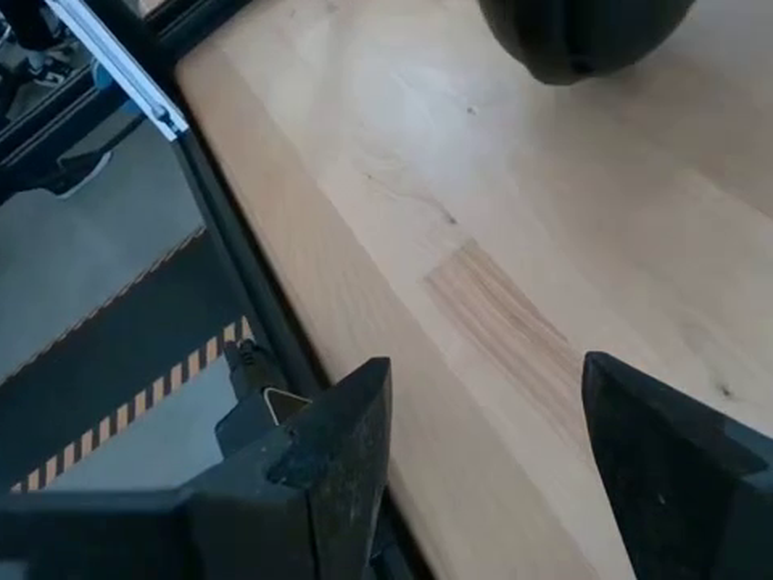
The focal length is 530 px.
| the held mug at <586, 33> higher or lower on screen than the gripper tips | higher |
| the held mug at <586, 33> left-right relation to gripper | right |
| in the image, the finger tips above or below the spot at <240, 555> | above |
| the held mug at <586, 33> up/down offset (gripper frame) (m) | 0.080 up |
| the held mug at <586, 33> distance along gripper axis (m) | 0.141 |
